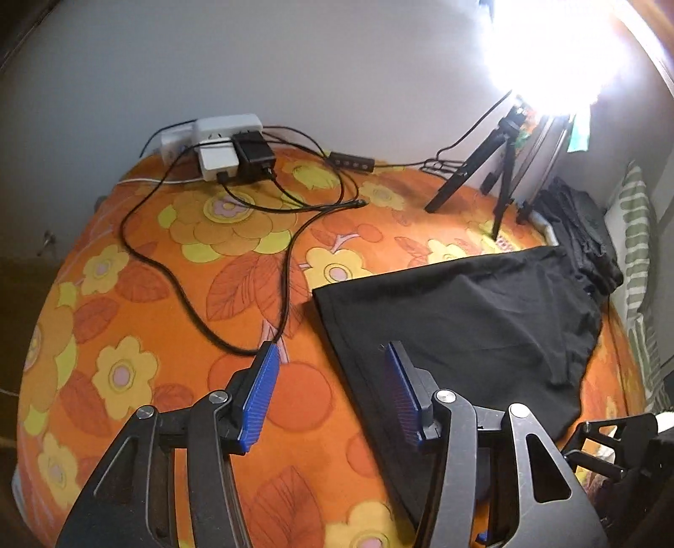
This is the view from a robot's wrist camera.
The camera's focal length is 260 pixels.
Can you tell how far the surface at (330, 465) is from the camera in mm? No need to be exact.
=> about 134 mm
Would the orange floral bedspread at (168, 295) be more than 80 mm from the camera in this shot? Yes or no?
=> yes
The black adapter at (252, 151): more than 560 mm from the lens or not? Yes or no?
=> no
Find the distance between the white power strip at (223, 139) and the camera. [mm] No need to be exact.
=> about 278 mm
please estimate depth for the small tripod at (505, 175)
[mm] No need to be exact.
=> about 284 mm
